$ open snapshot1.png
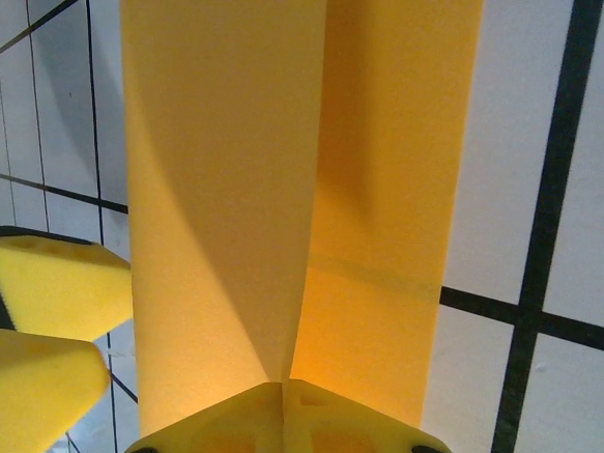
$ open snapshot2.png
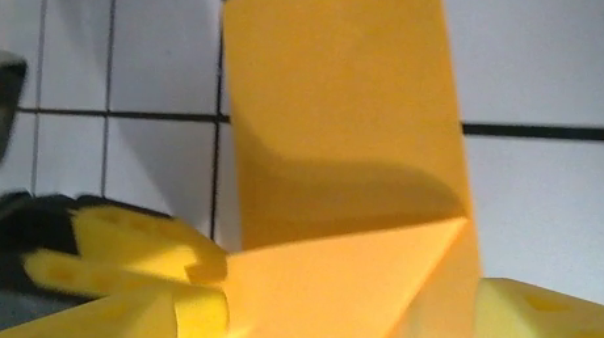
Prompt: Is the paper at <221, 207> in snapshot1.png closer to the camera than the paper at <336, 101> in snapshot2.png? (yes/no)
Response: Yes.

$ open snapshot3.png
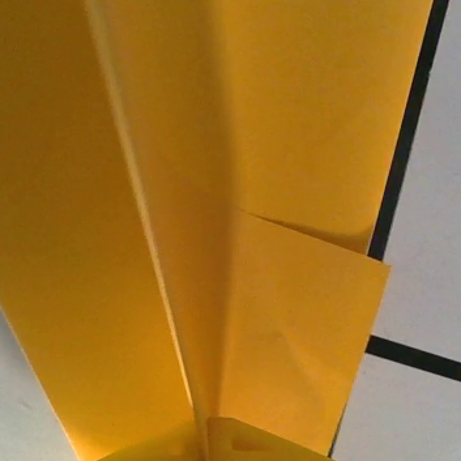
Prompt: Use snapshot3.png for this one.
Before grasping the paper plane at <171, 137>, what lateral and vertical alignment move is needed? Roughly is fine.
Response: Left by 1 centimeter / up by 5 centimeters.

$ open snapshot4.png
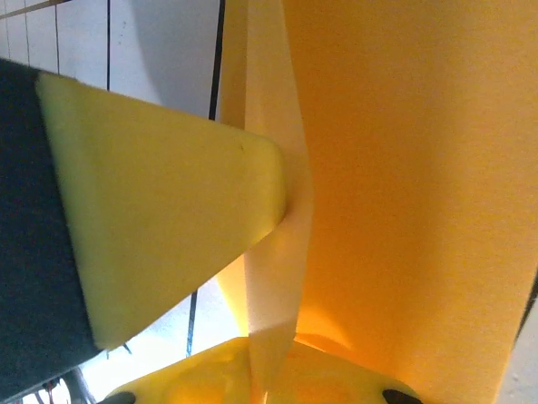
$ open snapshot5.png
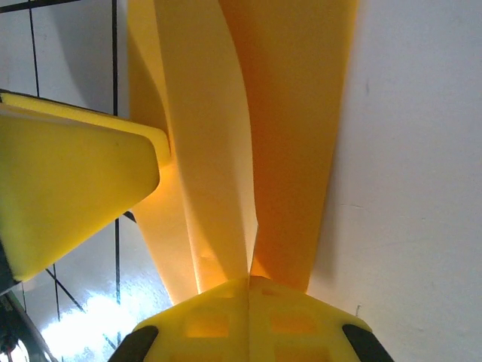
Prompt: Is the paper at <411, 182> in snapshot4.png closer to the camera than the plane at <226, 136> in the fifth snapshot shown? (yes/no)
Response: Yes.

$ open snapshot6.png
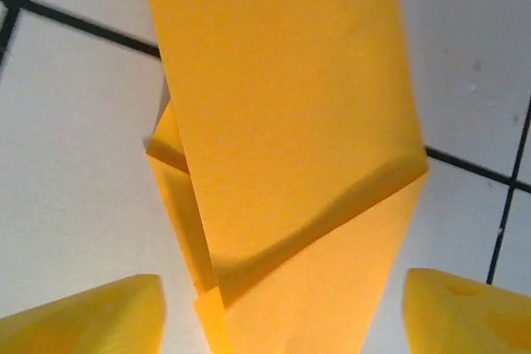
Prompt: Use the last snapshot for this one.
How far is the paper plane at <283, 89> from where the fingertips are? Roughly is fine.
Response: Roughly 6 centimeters.

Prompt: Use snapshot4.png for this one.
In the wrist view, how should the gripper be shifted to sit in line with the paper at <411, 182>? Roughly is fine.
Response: Right by 3 centimeters / up by 5 centimeters.

